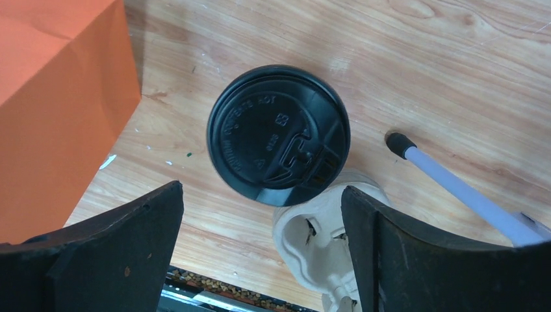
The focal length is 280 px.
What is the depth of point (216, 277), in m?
0.357
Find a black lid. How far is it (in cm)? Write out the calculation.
Pixel: (278, 129)
Opposite edges: (216, 104), (342, 167)
Size in the image = sqrt((342 - 216)^2 + (167 - 104)^2) = 141 px
Physical size: about 8.4 cm
Distance from the camera = focal length * physical size / size in the image = 280 * 8.4 / 141 = 16.7 cm
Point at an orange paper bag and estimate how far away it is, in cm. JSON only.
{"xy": [69, 87], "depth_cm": 16.9}
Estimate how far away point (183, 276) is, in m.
0.369
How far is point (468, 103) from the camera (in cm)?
26.9
